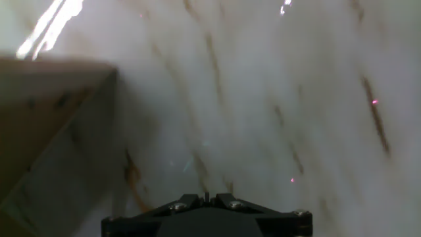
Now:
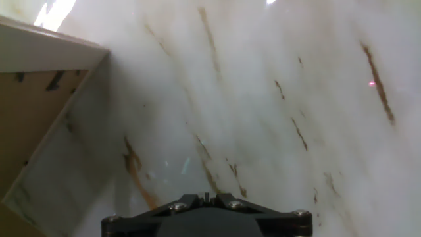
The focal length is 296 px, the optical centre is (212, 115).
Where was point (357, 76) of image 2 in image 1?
[354, 108]
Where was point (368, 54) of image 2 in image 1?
[367, 89]
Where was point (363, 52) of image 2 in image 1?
[362, 87]
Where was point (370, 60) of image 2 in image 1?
[368, 93]
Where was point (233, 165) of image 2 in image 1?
[229, 183]
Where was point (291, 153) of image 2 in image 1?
[285, 177]
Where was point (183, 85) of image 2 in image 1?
[186, 103]
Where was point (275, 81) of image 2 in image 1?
[276, 108]
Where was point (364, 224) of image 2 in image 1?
out of view
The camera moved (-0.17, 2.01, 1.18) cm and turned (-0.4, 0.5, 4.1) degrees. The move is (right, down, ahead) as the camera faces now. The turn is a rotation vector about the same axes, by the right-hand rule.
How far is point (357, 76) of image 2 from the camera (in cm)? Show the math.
Same point in image 1: (354, 108)
Lens distortion: small
Corrected for the turn = (354, 108) rotated by (0.4, -0.5, -4.1) degrees = (350, 96)
Shift in y = 96 - 76 = 20 px
Pixels from centre = 96 - 115 = -19 px
Depth = (focal length * move down - pixels from centre * move ahead) / shift = (296 * 2.01 - (-19) * 1.18) / 20 = (594.96 - (-22.42)) / 20 = 617.38 / 20 = 30.9 cm
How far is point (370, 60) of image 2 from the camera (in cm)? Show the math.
Same point in image 1: (368, 93)
Lens distortion: small
Corrected for the turn = (368, 93) rotated by (0.4, -0.5, -4.1) degrees = (363, 80)
Shift in y = 80 - 60 = 20 px
Pixels from centre = 80 - 115 = -35 px
Depth = (focal length * move down - pixels from centre * move ahead) / shift = (296 * 2.01 - (-35) * 1.18) / 20 = (594.96 - (-41.3)) / 20 = 636.26 / 20 = 31.8 cm
